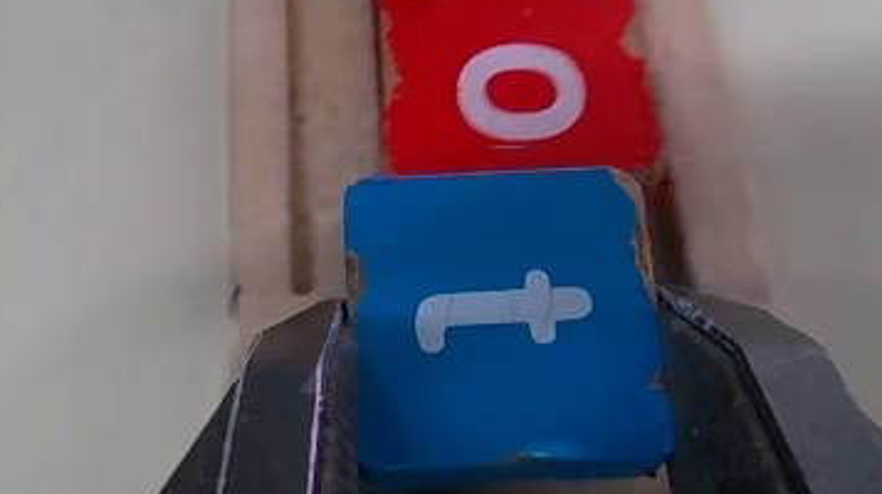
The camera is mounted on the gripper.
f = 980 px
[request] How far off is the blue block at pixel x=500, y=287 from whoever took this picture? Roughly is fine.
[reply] Somewhere near 10 centimeters.
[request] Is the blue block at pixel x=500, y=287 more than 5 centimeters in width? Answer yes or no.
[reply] no
